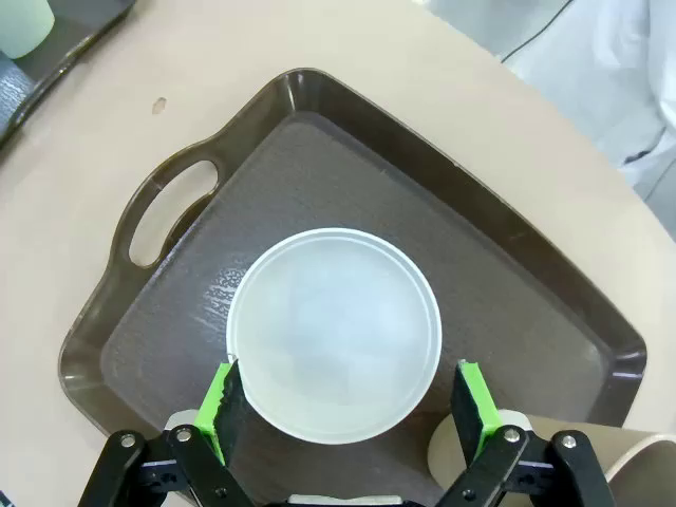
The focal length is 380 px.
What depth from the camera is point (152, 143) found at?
0.252 meters

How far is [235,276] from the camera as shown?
245mm

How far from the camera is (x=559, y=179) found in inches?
11.62

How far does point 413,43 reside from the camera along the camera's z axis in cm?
29.7

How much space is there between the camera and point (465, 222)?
273 mm

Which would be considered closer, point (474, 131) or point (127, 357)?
point (127, 357)

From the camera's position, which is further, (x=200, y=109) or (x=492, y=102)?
(x=492, y=102)

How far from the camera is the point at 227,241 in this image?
248 mm

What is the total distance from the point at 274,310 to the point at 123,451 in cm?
13.2

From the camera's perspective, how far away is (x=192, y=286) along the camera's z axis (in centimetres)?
23.9

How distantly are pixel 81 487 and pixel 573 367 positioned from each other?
40.0 cm

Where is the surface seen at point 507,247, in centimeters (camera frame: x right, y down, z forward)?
(12.4, -1.1, 27.2)

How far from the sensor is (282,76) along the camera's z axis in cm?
24.5

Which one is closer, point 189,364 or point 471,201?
point 189,364

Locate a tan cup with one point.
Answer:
(634,464)

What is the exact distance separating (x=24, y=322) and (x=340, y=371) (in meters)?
0.241

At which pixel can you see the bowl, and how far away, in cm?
[334, 334], 22.0 cm

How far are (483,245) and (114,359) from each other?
0.899ft

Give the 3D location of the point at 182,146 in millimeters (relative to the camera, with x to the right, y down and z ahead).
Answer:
(-118, -85, 255)
